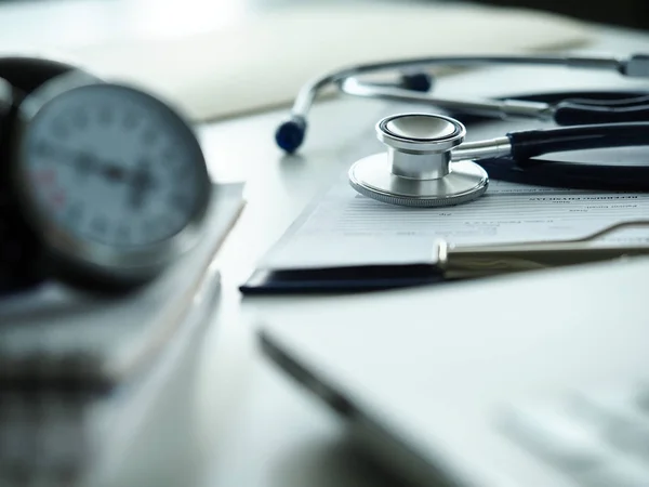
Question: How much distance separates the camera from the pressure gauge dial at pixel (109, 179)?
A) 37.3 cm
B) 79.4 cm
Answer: A)

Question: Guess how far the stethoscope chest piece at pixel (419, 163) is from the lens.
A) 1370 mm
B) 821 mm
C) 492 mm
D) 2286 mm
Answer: C)

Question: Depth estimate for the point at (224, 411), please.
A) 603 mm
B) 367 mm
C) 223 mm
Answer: B)

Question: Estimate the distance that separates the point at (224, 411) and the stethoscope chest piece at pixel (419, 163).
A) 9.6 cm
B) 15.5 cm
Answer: B)

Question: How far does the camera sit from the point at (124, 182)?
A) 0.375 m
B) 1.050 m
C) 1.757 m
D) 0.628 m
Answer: A)

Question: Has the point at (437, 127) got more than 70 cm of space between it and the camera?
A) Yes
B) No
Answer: B)

